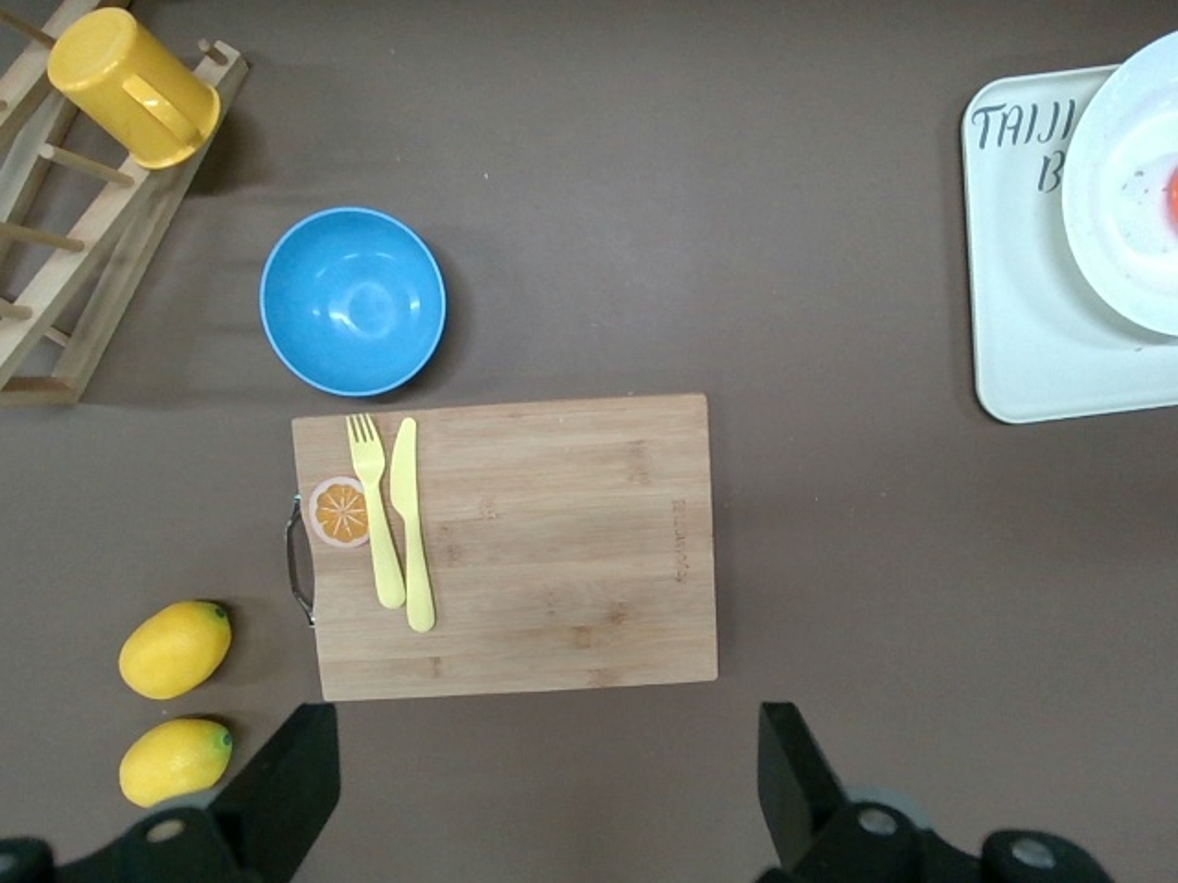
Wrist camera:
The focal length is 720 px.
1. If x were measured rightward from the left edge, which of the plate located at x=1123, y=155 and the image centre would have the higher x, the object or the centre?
the object
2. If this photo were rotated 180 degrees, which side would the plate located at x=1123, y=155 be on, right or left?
left
